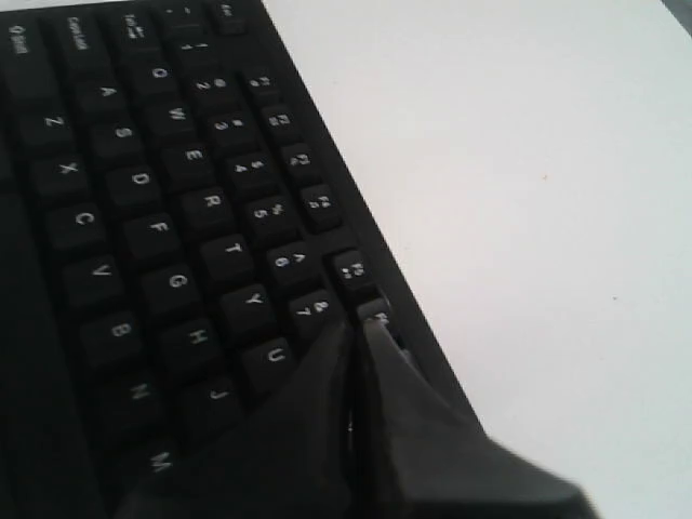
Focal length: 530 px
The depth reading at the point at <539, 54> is 12.6 inches.
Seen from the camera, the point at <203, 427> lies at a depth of 5.8 inches.
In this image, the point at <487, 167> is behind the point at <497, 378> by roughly 2.1 inches.
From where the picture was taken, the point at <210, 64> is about 8.1 inches away.
